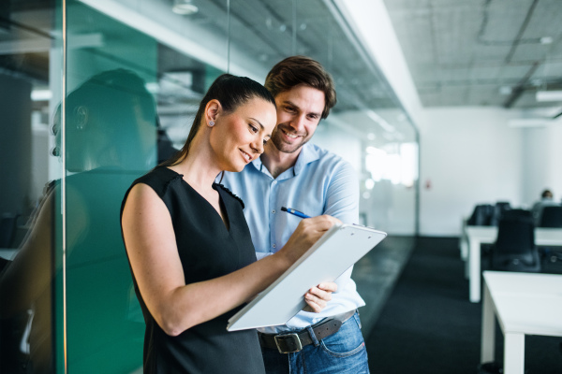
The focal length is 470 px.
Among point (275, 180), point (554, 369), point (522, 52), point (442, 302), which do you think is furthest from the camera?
point (522, 52)

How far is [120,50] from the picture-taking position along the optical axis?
136cm

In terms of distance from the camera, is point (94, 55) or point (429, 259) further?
point (429, 259)

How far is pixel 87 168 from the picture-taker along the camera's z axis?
1.25 metres

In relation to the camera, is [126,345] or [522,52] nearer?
[126,345]

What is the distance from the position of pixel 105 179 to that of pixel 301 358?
0.77 m

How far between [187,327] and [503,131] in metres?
13.5

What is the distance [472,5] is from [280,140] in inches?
204

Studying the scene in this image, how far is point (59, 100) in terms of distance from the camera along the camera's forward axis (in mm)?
1158

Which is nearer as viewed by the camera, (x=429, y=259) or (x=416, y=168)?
(x=429, y=259)

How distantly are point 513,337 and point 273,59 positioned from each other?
188cm

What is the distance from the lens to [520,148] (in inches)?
494

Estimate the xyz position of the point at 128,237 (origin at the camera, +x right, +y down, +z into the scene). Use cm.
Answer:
(-28, 9, 86)

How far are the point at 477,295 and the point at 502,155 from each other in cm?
788

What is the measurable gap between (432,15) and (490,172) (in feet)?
26.1

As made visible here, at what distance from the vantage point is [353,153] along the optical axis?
4.34 metres

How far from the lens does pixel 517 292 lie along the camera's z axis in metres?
2.94

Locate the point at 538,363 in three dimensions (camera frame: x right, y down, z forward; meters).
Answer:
(2.13, 1.47, 3.89)

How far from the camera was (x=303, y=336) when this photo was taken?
1373mm

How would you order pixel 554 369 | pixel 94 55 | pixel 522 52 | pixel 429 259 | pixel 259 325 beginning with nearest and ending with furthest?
pixel 259 325
pixel 94 55
pixel 554 369
pixel 522 52
pixel 429 259

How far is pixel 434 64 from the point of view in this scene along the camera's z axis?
28.0ft

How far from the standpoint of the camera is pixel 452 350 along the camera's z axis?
4.29 metres

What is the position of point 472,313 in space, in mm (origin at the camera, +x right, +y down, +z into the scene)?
(2241, 1485, 5484)
